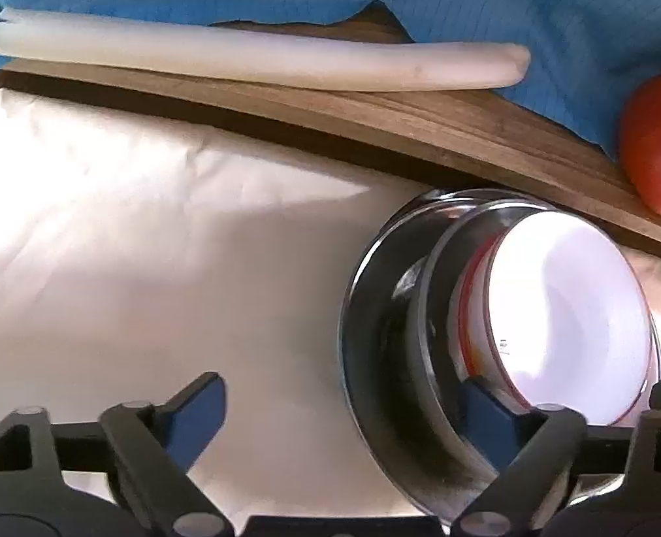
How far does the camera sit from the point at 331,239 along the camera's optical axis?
0.232m

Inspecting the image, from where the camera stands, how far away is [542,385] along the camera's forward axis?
15.6 cm

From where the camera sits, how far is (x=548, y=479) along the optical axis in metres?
0.070

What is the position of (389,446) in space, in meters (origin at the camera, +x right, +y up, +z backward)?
(0.020, -0.062, -0.161)

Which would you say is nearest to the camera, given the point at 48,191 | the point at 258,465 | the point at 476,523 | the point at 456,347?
the point at 476,523

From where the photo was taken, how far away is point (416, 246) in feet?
0.659

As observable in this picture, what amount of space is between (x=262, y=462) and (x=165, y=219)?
0.119m

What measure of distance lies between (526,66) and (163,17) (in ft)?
0.530

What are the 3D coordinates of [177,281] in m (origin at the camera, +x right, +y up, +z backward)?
(-0.068, -0.006, -0.211)

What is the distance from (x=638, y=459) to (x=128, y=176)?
23.4cm

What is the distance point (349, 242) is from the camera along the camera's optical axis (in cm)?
23.4

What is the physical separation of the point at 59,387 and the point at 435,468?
0.509 ft

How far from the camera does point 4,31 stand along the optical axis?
151 millimetres

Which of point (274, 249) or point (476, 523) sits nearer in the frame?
point (476, 523)

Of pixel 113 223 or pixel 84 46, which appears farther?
pixel 113 223

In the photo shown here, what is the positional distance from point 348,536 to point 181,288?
16.8 centimetres

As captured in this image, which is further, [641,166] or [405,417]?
[641,166]

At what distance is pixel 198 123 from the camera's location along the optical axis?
0.233 meters

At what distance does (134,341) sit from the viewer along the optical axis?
19.6 cm

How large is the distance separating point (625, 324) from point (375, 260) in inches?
4.31

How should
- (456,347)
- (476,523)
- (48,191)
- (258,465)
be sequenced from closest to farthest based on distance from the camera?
1. (476,523)
2. (456,347)
3. (258,465)
4. (48,191)

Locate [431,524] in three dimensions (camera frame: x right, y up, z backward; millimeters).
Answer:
(14, -36, -61)

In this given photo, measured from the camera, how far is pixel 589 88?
206mm
